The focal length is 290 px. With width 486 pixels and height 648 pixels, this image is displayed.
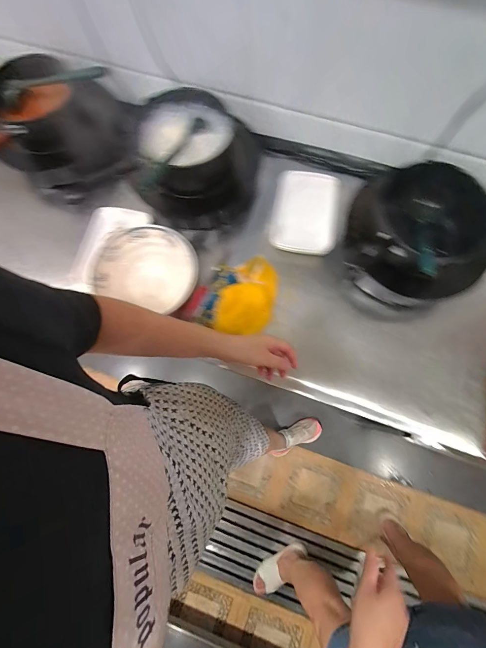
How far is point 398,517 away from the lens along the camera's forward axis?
1.128 m

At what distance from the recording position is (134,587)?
0.202 metres

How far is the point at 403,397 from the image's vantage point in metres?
0.578

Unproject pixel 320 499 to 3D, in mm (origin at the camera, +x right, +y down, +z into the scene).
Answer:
(336, 750, 1208)

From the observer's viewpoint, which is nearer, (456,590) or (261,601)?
(456,590)

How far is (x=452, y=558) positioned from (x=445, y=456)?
0.354 m

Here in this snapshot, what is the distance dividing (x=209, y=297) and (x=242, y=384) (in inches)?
29.54

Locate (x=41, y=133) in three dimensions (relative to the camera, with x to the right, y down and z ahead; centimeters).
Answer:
(-45.6, -43.6, 69.1)

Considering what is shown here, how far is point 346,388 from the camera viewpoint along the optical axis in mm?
608

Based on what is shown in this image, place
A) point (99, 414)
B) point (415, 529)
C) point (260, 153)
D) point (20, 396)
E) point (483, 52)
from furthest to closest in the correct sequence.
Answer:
1. point (415, 529)
2. point (260, 153)
3. point (483, 52)
4. point (99, 414)
5. point (20, 396)

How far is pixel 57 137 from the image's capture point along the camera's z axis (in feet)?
2.243

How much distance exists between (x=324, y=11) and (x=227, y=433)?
980 millimetres

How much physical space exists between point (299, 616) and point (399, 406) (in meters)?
1.042

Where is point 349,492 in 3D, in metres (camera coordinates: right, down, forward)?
(0.464, 0.726, 1.209)

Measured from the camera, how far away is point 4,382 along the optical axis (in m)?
0.167

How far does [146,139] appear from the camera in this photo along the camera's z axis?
2.031 ft

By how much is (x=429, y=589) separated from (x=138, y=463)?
1.126m

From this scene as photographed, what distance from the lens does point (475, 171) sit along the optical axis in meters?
0.606

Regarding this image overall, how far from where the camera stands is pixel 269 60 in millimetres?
814

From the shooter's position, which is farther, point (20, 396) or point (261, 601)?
point (261, 601)

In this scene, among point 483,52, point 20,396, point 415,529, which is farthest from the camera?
point 415,529

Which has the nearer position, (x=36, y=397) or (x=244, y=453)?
(x=36, y=397)

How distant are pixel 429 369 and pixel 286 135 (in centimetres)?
68.5
